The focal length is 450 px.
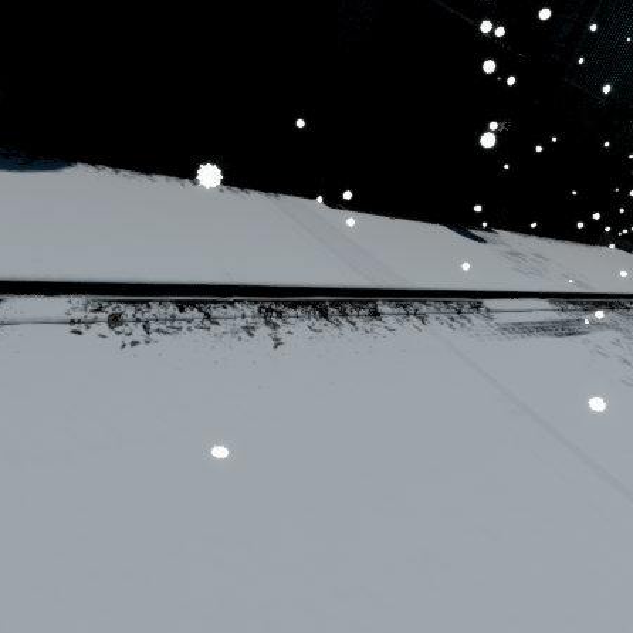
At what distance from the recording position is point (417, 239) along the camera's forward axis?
10.6 metres

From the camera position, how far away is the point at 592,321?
989 centimetres

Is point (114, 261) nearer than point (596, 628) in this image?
No

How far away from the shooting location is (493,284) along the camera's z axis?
900cm

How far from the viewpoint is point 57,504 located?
115 inches

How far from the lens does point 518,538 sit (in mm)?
3749

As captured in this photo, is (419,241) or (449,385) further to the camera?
(419,241)

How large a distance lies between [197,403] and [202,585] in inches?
61.4

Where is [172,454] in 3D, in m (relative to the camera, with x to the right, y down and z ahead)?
(-1.06, 1.01, 3.50)

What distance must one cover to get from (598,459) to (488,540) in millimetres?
2343

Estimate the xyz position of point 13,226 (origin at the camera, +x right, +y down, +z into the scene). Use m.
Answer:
(-3.42, -1.04, 5.28)

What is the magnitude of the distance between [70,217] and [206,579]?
492 centimetres

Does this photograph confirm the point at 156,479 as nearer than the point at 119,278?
Yes

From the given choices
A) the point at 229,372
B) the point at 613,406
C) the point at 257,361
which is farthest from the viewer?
the point at 613,406

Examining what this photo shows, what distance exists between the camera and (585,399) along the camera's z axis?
6362 millimetres

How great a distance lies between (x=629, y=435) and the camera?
5.83 m

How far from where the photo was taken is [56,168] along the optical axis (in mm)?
7387

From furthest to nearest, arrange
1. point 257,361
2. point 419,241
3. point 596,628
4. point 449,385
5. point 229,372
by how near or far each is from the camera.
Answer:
point 419,241 > point 449,385 > point 257,361 > point 229,372 > point 596,628

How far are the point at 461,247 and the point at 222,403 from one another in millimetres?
8751

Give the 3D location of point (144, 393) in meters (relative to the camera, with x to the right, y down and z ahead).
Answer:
(-1.44, 0.64, 3.96)

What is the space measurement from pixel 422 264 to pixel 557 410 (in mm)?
3874

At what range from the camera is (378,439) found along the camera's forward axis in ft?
14.2

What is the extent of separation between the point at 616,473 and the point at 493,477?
1796mm
